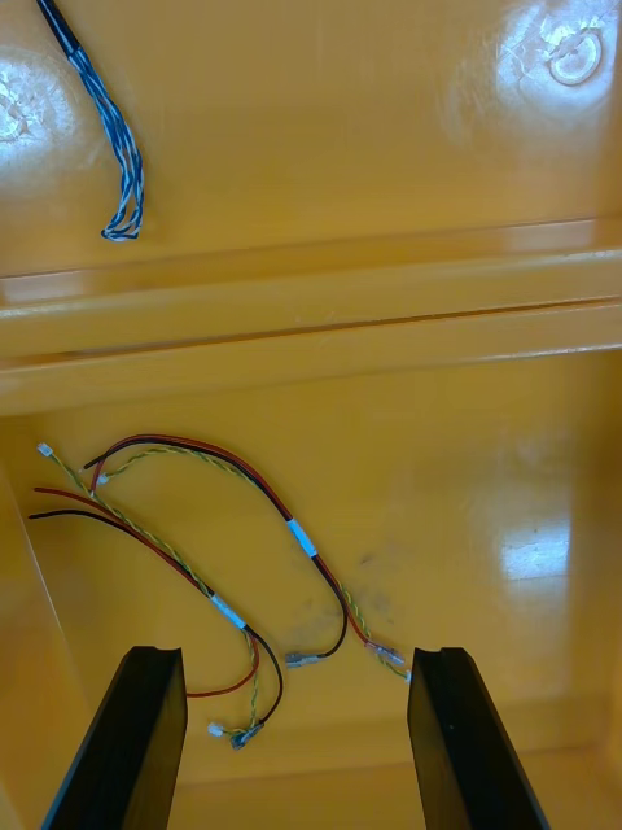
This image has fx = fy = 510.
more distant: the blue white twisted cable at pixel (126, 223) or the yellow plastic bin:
the blue white twisted cable
